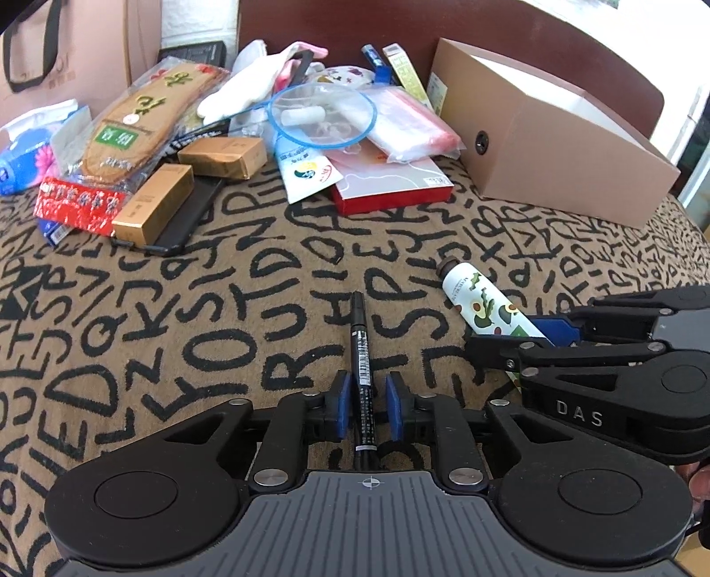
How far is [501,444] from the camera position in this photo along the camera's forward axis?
7.7 centimetres

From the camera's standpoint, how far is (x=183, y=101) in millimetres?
257

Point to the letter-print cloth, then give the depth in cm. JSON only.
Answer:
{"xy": [178, 320], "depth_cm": 17.2}

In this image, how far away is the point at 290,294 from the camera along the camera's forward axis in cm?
19.7

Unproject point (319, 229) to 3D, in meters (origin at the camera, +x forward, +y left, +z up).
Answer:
(0.239, 0.036, 0.053)

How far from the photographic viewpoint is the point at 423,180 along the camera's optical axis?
0.883 feet

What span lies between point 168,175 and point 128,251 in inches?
2.89

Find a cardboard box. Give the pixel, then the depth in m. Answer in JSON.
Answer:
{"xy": [555, 151], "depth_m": 0.264}

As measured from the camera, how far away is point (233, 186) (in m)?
0.261

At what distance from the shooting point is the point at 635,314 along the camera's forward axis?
0.132 m

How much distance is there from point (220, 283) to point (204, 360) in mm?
55

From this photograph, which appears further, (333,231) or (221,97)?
(221,97)

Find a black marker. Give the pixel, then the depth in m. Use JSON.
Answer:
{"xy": [360, 351], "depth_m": 0.167}

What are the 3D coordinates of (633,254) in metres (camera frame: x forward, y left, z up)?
(0.315, -0.332, 0.059)

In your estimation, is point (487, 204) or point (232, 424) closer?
point (232, 424)

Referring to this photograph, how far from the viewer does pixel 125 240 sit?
19.3cm

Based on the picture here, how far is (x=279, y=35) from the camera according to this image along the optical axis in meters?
0.348

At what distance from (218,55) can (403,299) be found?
16.78 inches

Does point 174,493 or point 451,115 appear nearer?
point 174,493

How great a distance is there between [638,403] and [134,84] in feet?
1.537
